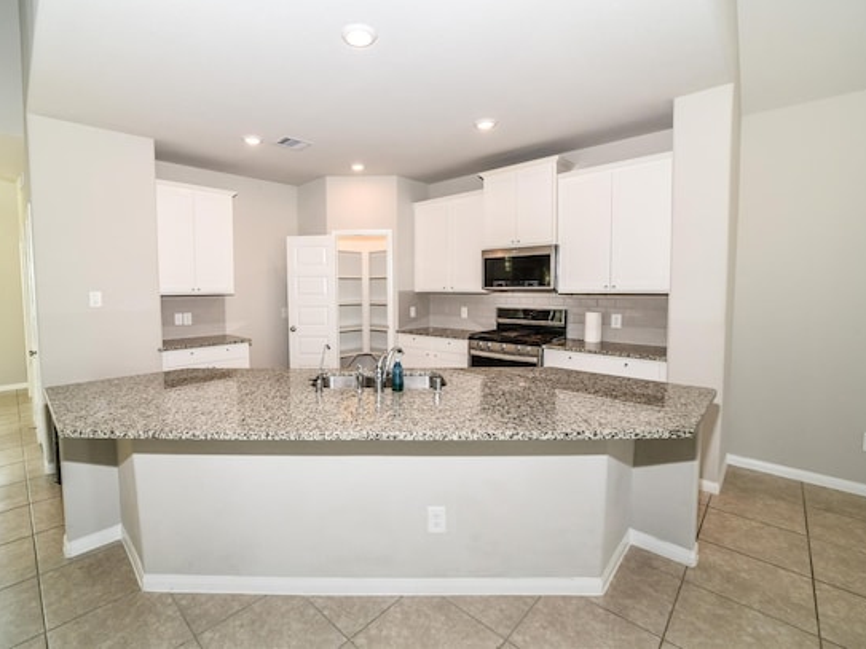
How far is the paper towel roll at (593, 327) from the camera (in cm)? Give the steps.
Opposite edges: (593, 311), (592, 344)
Real size ≈ 28.8 cm
Size in the image = √((593 − 592)² + (344 − 311)²) = 33 px
Focal length ≈ 430 px
Distance from the camera = focal length × real size / size in the image = 430 × 28.8 / 33 = 375.3 cm
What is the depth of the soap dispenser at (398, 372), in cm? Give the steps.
Opposite edges: (396, 354), (398, 392)
Real size ≈ 19.5 cm
Size in the image = √((398 − 396)² + (392 − 354)²) = 38 px
Distance from the camera = focal length × real size / size in the image = 430 × 19.5 / 38 = 220.7 cm
